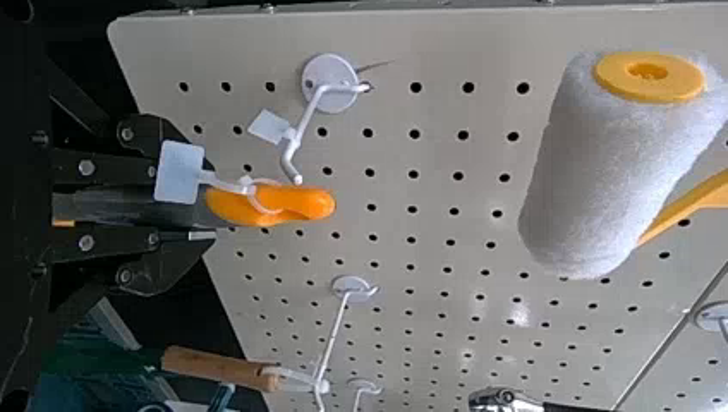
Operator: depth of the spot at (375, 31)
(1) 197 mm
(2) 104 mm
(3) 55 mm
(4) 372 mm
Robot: (1) 197 mm
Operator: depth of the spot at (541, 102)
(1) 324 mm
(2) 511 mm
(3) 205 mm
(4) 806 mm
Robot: (3) 205 mm
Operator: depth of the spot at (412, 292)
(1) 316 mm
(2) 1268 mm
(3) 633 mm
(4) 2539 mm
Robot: (1) 316 mm
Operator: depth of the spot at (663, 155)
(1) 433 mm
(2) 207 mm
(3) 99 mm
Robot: (3) 99 mm
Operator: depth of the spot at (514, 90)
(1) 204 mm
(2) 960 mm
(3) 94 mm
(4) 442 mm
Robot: (1) 204 mm
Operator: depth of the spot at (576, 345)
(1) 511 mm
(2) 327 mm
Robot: (2) 327 mm
